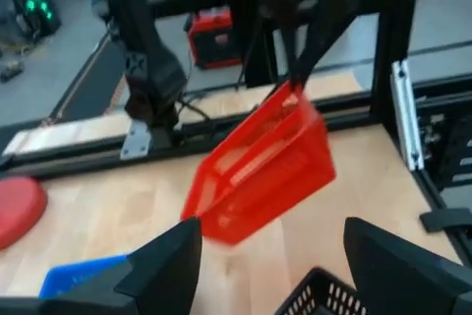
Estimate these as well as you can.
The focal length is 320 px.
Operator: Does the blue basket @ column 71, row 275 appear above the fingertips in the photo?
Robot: No.
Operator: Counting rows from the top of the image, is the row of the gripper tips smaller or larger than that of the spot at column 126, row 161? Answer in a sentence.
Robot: The row number is larger for the gripper tips.
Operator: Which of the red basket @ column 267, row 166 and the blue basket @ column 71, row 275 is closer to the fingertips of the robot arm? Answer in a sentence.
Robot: Closer one's the red basket.
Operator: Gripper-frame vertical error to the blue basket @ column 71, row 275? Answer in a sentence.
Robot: Move 16.3 cm down.
